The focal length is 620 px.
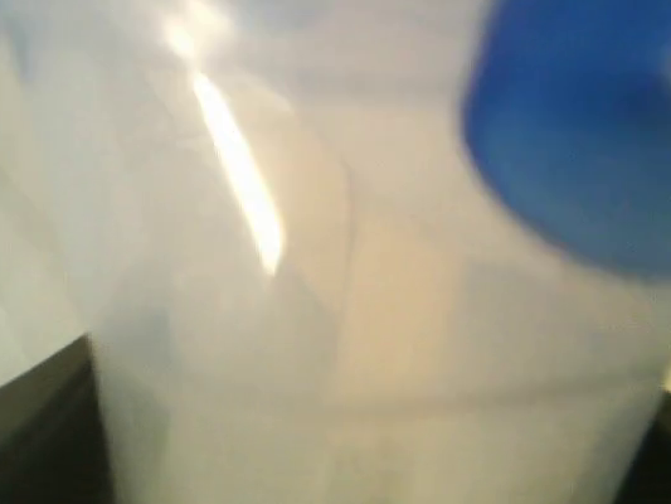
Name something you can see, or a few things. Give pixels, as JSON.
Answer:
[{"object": "clear container", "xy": [368, 367]}]

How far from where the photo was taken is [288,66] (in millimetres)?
254

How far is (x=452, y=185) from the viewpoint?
0.773 feet

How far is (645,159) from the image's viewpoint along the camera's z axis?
0.23 m

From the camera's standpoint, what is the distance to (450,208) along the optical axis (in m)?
0.23

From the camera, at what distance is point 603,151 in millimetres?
226
